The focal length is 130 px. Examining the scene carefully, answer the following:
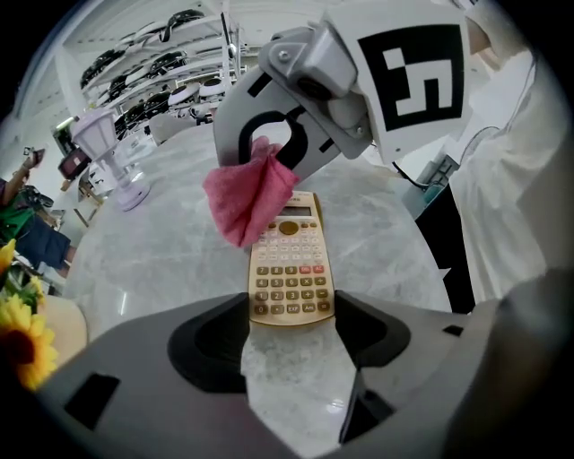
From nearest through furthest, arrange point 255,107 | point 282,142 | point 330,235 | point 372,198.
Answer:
point 255,107 → point 330,235 → point 372,198 → point 282,142

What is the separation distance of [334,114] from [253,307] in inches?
6.90

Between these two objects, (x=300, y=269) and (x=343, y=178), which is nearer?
(x=300, y=269)

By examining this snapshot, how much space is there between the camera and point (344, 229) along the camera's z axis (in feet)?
0.566

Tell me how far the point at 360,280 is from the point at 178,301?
19.3 centimetres

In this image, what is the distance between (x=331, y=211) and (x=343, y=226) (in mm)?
29

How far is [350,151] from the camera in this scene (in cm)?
11.6

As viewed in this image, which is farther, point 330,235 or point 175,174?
point 175,174

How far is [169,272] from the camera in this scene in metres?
0.118

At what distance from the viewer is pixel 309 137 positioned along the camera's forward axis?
0.355 ft

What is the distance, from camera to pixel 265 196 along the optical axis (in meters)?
0.117

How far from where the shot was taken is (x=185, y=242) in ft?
0.461

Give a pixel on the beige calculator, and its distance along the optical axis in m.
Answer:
(289,260), 0.124 m

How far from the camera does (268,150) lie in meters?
0.130

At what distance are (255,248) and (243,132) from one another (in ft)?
0.352

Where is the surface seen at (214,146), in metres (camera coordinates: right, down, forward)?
(-0.194, -0.211, 0.292)

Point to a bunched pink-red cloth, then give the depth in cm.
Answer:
(247,197), 11.7 cm

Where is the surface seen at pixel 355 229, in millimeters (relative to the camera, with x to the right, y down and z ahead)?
(89, 2, 173)

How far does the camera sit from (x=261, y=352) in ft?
0.294
